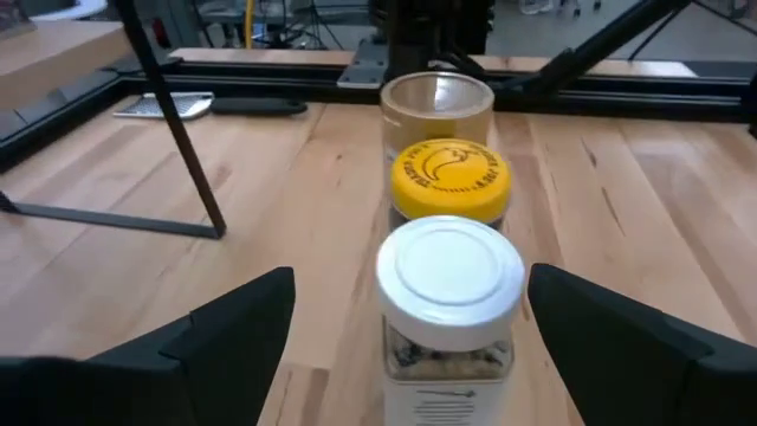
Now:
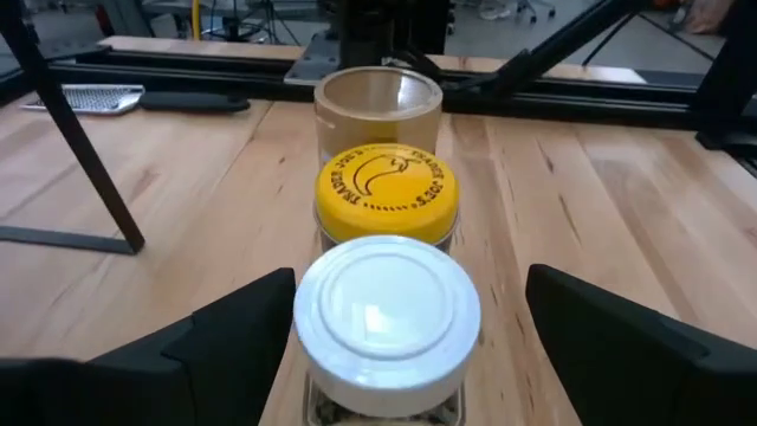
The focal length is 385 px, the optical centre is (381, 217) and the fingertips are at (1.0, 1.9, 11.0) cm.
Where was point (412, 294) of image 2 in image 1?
[469, 261]
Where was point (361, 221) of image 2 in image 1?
[431, 201]
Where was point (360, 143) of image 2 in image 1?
[423, 139]
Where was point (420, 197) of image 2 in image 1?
[479, 181]
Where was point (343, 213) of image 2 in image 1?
[416, 194]
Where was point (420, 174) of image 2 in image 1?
[478, 163]
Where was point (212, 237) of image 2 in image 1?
[282, 225]
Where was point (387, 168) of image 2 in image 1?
[450, 158]
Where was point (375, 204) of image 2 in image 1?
[443, 187]
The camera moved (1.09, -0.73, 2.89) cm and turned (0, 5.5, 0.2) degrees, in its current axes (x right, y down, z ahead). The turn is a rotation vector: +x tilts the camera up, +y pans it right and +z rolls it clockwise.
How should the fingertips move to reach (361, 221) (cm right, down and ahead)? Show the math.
In image 1: (431, 201)
Lens distortion: small
With the camera's turn undone = (431, 201) rotated by (0, -5.5, -0.2) degrees = (394, 201)
Disparity in x = 394 − 361 = 33 px
Pixels from centre = 394 − 381 = 13 px
Depth = (focal length × move right − pixels from centre × move ahead) / disparity = (385 × 1.09 − 13 × 2.89) / 33 = (419.65 − 37.57) / 33 = 382.08 / 33 = 11.6 cm
Right of the camera = (x − centre x) × depth / focal length = (361 − 381) × 11.6 / 385 = -0.6 cm
Down from the camera = (y − centre y) × depth / focal length = (221 − 217) × 11.6 / 385 = 0.1 cm
From the fingertips = (right, down, depth) − fingertips = (-0.6, 0.1, 11.6) − (1.0, 1.9, 11.0) = (-1.6, -1.8, 0.6) cm
If I closed now, would that point be between the fingertips? maybe
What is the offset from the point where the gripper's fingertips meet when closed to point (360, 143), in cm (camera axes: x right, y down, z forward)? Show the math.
In image 1: (423, 139)
Lens distortion: small
With the camera's turn undone = (423, 139) rotated by (0, -5.5, -0.2) degrees = (386, 139)
Disparity in x = 386 − 360 = 26 px
Pixels from centre = 386 − 381 = 5 px
Depth = (focal length × move right − pixels from centre × move ahead) / disparity = (385 × 1.09 − 5 × 2.89) / 26 = (419.65 − 14.45) / 26 = 405.2 / 26 = 15.6 cm
Right of the camera = (x − centre x) × depth / focal length = (360 − 381) × 15.6 / 385 = -0.9 cm
Down from the camera = (y − centre y) × depth / focal length = (143 − 217) × 15.6 / 385 = -3.0 cm
From the fingertips = (right, down, depth) − fingertips = (-0.9, -3.0, 15.6) − (1.0, 1.9, 11.0) = (-1.9, -4.9, 4.6) cm
If I closed now, would that point be between the fingertips? no
